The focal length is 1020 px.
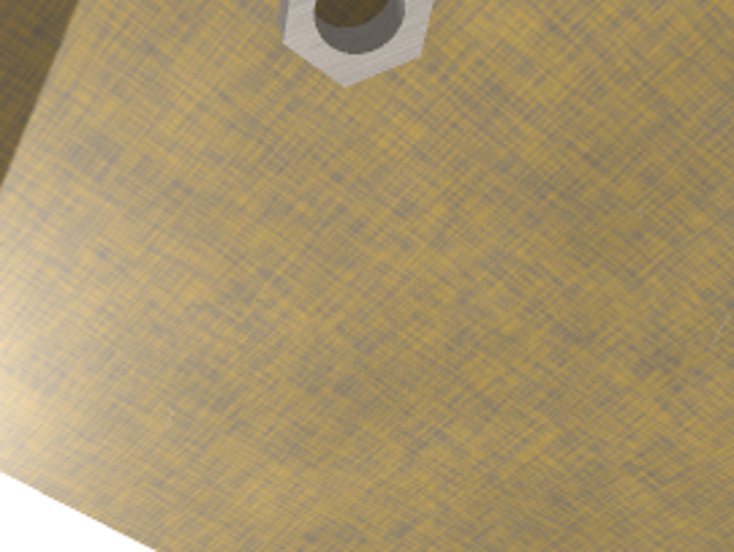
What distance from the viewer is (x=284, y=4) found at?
0.237 metres

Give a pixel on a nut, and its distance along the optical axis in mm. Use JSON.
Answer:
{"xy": [381, 31], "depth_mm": 243}

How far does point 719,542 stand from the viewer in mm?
379

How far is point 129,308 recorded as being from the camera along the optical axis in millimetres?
288

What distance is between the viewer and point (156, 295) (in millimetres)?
287

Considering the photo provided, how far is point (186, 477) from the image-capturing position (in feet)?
1.079

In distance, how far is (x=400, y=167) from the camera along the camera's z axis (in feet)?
0.905
